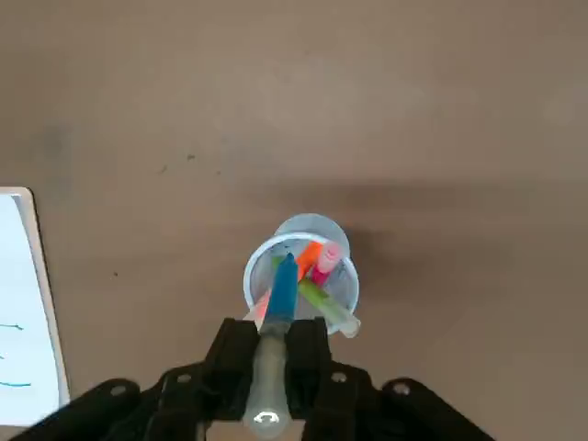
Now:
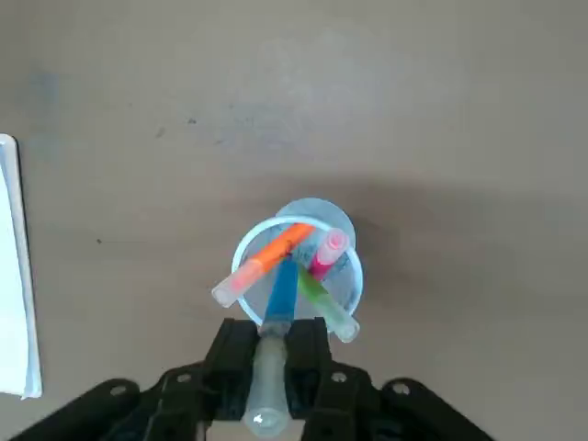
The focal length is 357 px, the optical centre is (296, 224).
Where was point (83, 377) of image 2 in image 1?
hidden
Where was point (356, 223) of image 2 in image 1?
[348, 231]
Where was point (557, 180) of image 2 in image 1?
[520, 172]
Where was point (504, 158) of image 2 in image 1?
[472, 158]
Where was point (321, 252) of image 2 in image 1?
[320, 261]
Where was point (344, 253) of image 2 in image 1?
[340, 260]
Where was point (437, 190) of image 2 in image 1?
[417, 193]
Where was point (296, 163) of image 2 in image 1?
[288, 183]
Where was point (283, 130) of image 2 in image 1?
[274, 155]
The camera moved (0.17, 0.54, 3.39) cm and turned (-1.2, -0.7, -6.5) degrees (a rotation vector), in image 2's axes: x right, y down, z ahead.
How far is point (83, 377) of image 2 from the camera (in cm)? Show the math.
Match in image 1: hidden, so can't triangulate
Depth by eye ≈ 40.8 cm
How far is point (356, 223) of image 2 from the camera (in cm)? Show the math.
Match in image 1: (348, 231)
Lens distortion: small
With the camera's turn undone = (348, 231) rotated by (1.2, 0.7, 6.5) degrees = (352, 230)
Shift in y = 230 − 223 = 7 px, too small to triangulate
Depth by eye ≈ 32.1 cm
